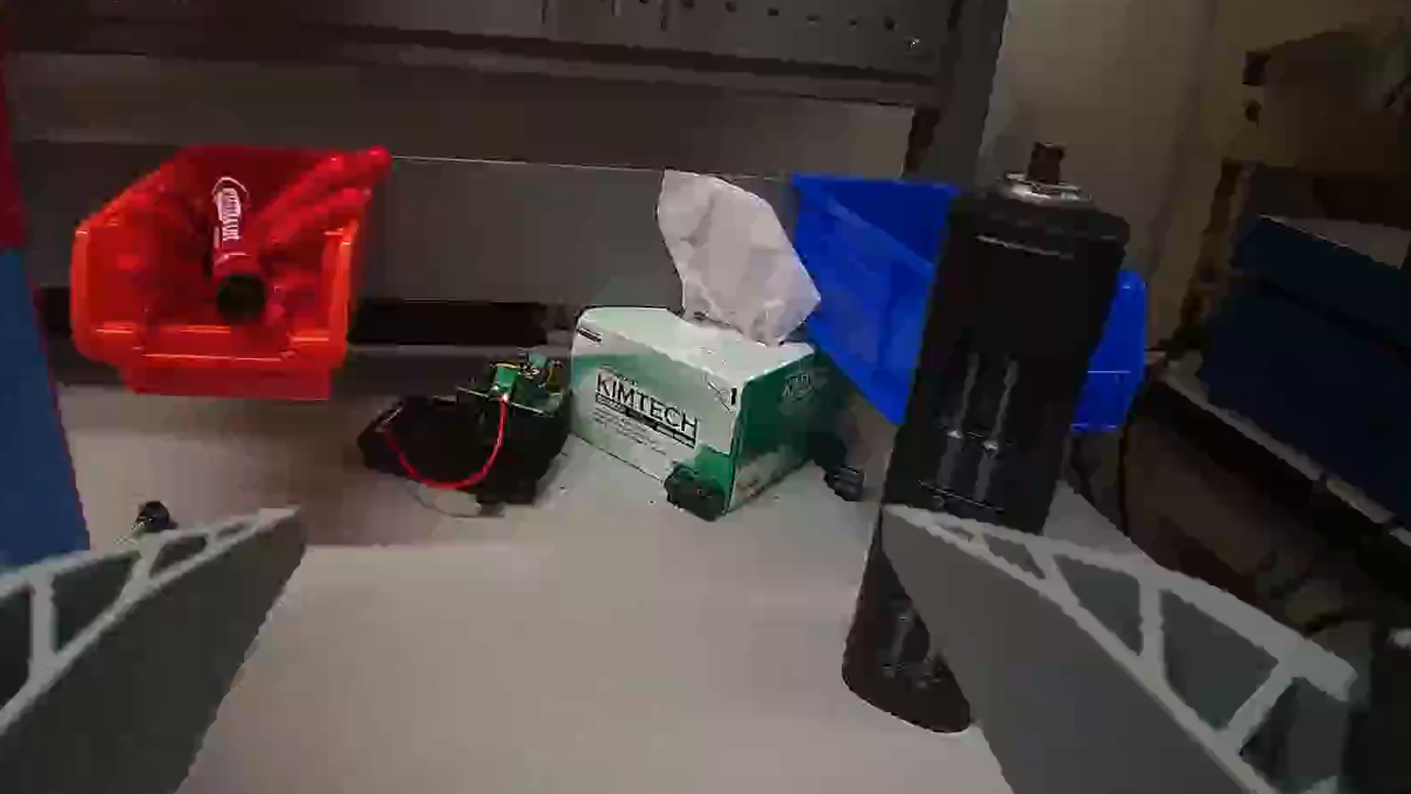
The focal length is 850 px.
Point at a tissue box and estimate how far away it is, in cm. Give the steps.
Position in the image: (683, 397)
Edges: (572, 387), (807, 442)
Size in pixels = sqrt((807 - 572)^2 + (442 - 387)^2) = 241 px
True size: about 13.6 cm
Depth = focal length * true size / size in pixels = 850 * 13.6 / 241 = 48.0 cm
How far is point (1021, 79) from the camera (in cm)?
65.5
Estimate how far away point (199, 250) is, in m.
0.362
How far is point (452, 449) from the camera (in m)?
0.435
